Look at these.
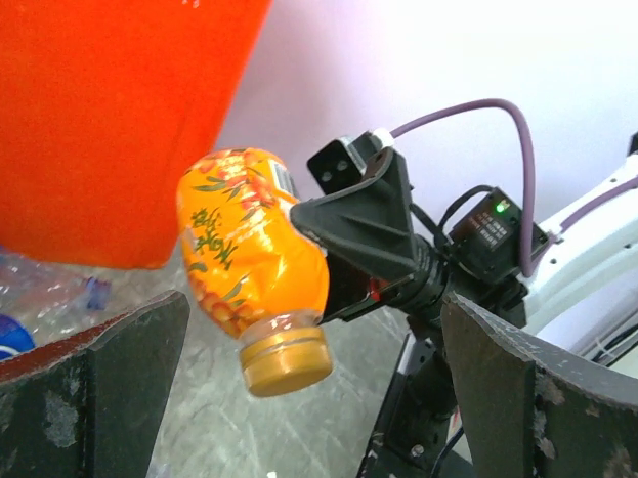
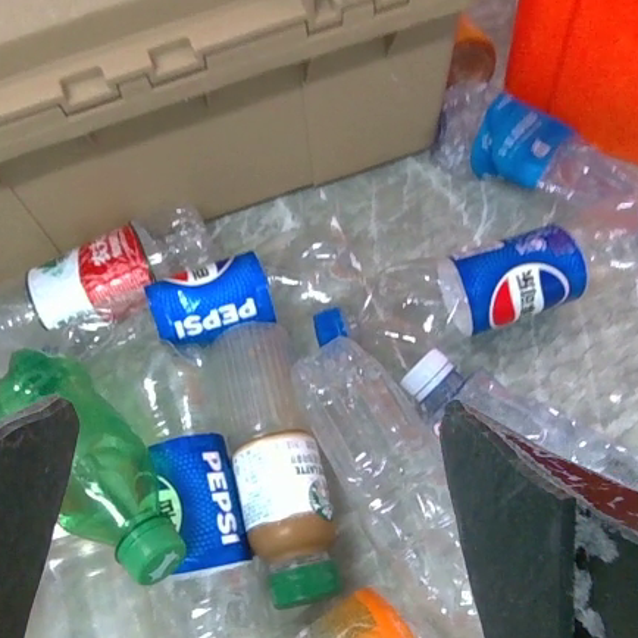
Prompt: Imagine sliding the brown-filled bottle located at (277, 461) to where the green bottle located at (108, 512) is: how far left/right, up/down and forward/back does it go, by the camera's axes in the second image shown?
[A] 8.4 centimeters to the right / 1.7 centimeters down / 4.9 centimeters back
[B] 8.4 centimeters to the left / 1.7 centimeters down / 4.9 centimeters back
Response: [B]

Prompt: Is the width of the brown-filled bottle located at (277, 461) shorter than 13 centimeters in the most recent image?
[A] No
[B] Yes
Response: [B]

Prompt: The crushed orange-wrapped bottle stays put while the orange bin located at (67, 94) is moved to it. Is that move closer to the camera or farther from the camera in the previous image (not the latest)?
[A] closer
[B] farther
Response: [A]

